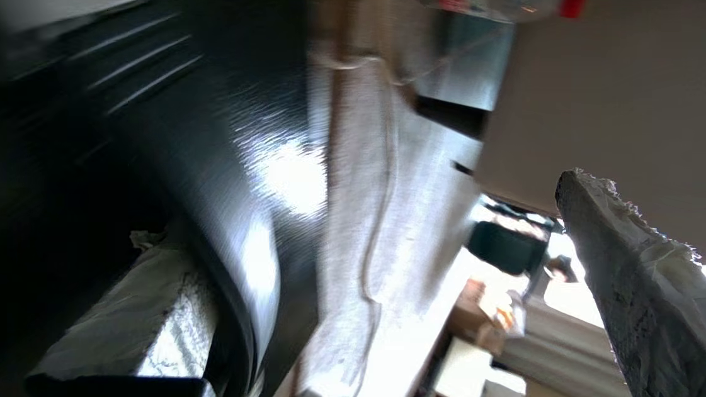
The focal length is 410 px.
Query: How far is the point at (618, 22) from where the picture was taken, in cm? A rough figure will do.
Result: 43 cm
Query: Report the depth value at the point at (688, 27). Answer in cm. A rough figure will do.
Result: 42 cm
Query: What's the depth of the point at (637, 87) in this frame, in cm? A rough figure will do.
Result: 46 cm
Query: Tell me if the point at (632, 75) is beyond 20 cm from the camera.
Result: yes
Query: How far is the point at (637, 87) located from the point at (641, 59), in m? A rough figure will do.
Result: 0.03 m
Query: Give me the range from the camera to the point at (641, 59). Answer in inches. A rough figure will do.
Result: 17 in
